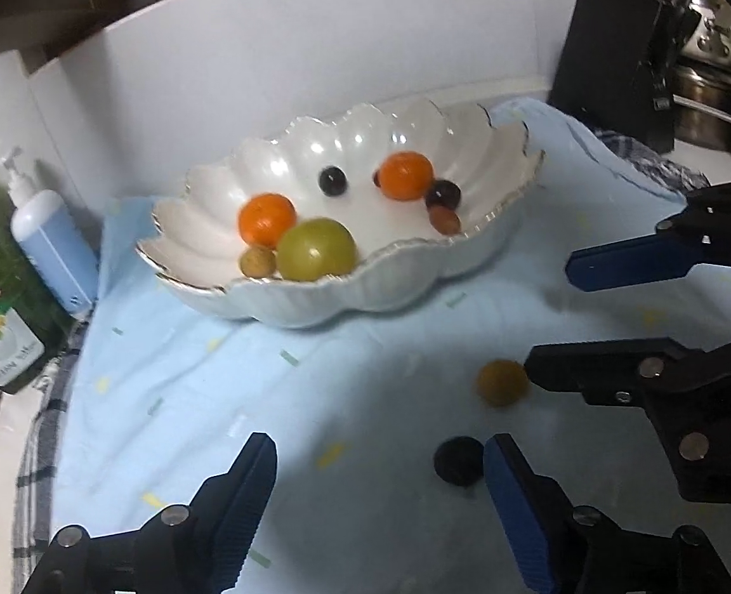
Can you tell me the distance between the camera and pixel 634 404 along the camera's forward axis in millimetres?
86

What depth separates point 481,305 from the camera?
0.216 metres

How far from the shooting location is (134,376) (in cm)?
23.0

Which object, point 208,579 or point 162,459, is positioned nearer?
point 208,579

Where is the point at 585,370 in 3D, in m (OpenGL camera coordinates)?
(0.065, -0.021, -0.101)

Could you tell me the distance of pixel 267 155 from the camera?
355 millimetres

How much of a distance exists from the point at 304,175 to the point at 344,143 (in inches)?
1.96

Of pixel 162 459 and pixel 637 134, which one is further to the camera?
pixel 637 134

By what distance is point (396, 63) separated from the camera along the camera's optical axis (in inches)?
14.93

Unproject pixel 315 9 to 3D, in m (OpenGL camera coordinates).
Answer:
(-0.052, 0.291, -0.311)

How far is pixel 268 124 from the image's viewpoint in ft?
1.202

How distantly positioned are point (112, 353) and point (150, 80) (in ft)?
0.822

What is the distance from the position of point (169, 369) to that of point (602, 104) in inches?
20.09

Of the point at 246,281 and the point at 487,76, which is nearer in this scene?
the point at 246,281

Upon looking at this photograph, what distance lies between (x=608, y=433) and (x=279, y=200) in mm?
262

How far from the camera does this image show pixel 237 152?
344 mm

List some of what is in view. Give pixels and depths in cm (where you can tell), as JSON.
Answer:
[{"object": "blue pump bottle", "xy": [51, 241], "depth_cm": 25.8}, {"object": "small yellow-brown fruit", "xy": [502, 382], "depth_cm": 16.2}, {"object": "green fruit", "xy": [317, 249], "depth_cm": 21.4}, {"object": "white scalloped bowl", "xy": [257, 187]}, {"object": "dark grape", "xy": [458, 460], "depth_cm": 14.3}, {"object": "black knife block", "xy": [615, 60], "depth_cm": 30.9}]

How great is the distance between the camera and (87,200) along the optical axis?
318mm
